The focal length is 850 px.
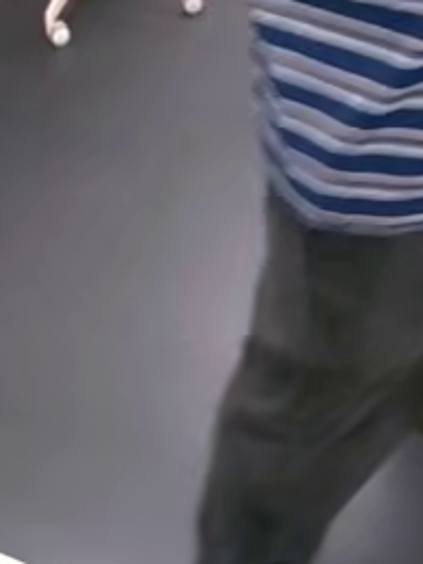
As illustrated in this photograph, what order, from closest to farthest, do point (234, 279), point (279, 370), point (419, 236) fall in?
point (419, 236), point (279, 370), point (234, 279)

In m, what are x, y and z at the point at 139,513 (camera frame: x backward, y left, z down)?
(-1.322, 0.112, 0.348)

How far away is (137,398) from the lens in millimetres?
1461

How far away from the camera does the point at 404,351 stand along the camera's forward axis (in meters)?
0.672

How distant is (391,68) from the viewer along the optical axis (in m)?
0.469

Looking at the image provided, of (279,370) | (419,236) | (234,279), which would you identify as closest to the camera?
(419,236)

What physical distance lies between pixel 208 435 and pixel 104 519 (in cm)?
21.3

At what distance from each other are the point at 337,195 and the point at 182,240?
1.171 m

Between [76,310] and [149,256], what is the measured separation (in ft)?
0.621

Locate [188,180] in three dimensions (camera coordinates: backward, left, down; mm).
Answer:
(-1837, 51, -222)

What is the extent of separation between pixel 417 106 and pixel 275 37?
92 mm

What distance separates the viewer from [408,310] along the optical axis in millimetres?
638

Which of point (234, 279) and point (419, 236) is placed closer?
point (419, 236)

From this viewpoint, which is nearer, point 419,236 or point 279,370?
point 419,236

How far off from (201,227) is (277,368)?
1036 millimetres

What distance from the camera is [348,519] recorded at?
1340mm

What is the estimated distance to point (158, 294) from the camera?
5.315ft

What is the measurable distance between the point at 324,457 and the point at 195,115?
1332 millimetres

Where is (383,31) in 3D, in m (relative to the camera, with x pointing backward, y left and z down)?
(-0.458, -0.093, -0.136)

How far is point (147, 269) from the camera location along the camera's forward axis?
1.665 m

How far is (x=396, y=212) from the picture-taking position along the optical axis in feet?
1.822

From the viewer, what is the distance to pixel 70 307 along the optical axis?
160.2cm
